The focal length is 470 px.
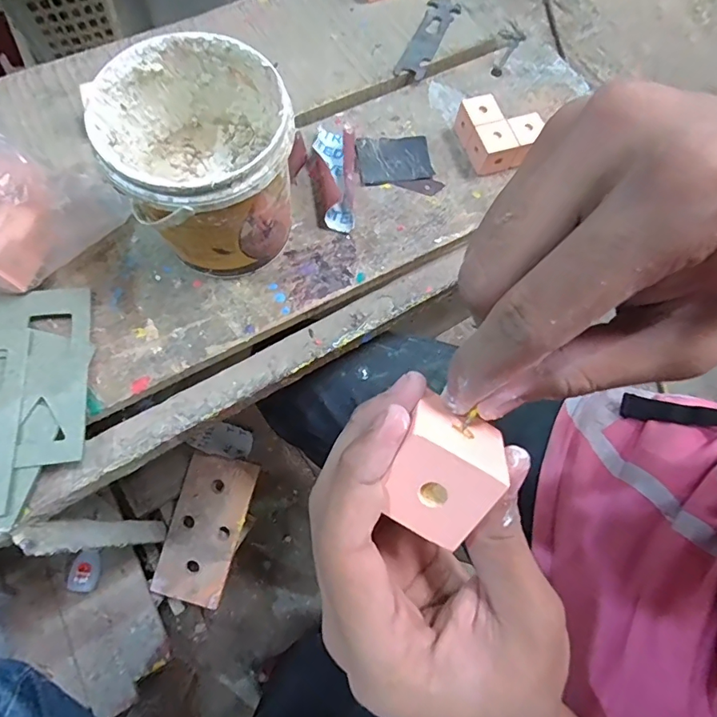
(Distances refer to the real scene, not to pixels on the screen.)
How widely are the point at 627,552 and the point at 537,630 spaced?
23.5 cm

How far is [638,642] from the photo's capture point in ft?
0.986

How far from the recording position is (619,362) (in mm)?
127

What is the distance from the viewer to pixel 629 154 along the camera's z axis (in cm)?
10.3

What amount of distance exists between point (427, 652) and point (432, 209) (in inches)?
14.53

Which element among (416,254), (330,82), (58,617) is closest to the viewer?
(416,254)

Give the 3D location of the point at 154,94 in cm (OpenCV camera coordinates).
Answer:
(-14.7, -18.9, 33.5)

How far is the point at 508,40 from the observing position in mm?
513

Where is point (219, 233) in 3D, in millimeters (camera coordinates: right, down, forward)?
(-97, -87, 326)

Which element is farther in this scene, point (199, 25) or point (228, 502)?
point (228, 502)

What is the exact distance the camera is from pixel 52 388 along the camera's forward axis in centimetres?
34.9

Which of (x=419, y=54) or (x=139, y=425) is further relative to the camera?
(x=419, y=54)

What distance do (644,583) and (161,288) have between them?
0.417 metres

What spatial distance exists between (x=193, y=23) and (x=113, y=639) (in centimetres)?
73.2

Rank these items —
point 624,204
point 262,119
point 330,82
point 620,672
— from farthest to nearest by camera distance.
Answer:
point 330,82
point 262,119
point 620,672
point 624,204

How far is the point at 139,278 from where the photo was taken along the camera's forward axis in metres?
0.389

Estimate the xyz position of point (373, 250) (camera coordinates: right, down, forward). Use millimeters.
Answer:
(13, -94, 410)

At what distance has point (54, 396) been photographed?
0.347 meters

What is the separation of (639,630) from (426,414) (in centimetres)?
27.8

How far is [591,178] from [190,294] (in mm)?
337

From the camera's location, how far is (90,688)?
572mm

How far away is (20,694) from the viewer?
1.122 feet

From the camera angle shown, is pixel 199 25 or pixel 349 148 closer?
pixel 349 148
